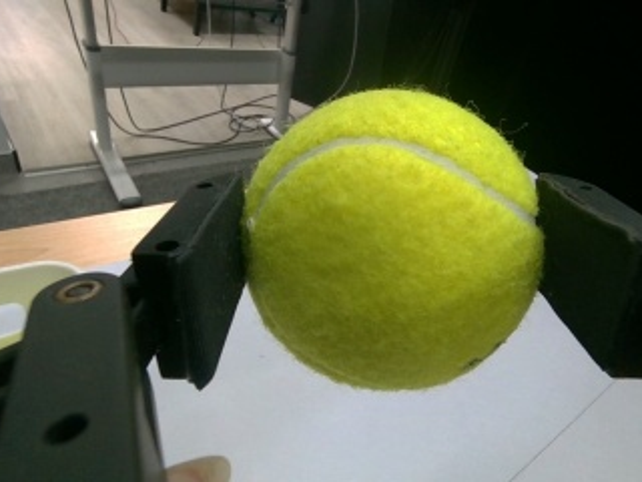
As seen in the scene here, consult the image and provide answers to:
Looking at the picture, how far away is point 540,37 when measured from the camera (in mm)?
1186

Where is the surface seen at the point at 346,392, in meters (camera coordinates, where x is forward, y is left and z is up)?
(0.307, -0.018, -0.107)

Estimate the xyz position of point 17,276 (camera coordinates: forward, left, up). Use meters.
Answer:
(0.235, 0.153, -0.018)

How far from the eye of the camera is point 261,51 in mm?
1874

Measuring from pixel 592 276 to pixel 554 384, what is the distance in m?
0.323

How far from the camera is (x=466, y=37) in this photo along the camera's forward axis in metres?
1.436

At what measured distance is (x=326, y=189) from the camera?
0.079 meters

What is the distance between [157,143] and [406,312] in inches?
80.25

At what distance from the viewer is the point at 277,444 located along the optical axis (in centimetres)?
27.0

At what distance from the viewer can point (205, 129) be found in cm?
212.8

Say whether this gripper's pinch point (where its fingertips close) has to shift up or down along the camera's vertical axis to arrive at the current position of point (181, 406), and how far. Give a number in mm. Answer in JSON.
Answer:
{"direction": "down", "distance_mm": 108}

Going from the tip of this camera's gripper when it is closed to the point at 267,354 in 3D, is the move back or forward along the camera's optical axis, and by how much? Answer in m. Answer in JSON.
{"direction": "forward", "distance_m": 0.215}

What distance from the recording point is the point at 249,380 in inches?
11.91

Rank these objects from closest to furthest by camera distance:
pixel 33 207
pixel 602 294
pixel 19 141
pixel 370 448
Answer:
pixel 602 294 → pixel 370 448 → pixel 33 207 → pixel 19 141

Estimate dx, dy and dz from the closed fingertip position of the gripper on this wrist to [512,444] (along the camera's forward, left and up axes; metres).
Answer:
(0.186, -0.120, -0.148)

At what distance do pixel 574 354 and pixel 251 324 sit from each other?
0.942 ft

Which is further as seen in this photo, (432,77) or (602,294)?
(432,77)

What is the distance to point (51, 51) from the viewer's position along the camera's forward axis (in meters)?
2.519

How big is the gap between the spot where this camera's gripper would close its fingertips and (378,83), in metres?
1.865

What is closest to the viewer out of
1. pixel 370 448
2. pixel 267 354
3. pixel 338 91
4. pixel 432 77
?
pixel 370 448

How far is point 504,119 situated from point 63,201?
58.01 inches

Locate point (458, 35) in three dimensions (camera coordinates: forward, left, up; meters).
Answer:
(1.436, -0.467, 0.698)

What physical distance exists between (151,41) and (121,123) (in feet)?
4.101

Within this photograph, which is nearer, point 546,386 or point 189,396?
point 189,396

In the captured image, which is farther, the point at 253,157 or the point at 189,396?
the point at 253,157

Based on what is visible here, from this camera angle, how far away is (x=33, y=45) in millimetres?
2538

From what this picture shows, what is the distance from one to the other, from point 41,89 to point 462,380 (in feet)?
7.930
